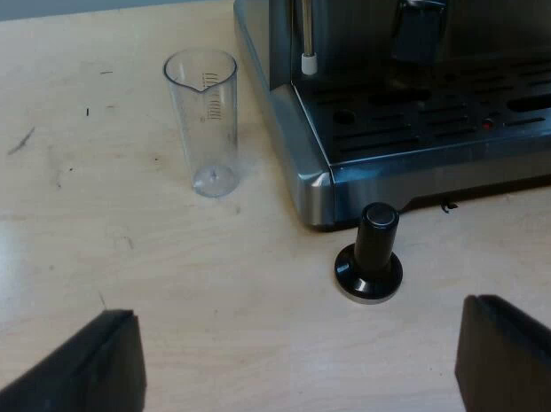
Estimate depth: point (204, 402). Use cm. 33.2cm.
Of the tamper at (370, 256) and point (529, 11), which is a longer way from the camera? Point (529, 11).
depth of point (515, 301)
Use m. 0.384m.
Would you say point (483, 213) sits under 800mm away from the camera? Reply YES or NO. YES.
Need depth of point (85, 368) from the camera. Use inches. 3.5in.
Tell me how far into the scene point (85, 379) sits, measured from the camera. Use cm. 8.9cm.
